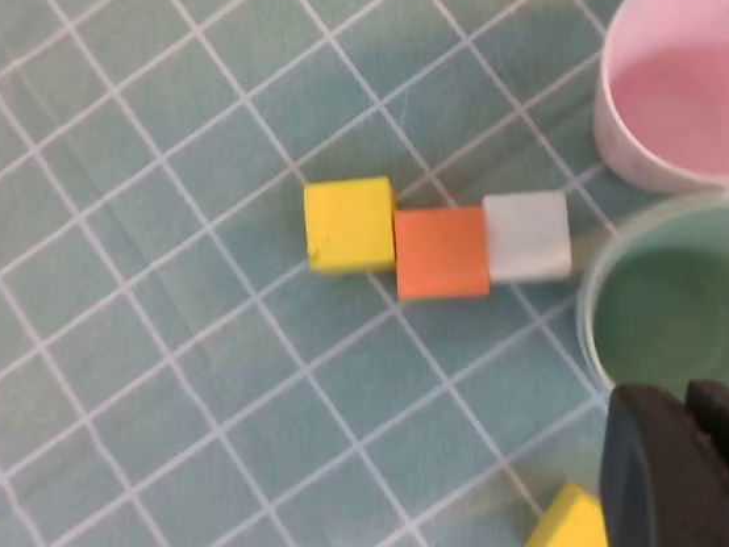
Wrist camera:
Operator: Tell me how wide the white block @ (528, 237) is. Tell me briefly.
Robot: The white block @ (528, 237): about 3.2 centimetres.
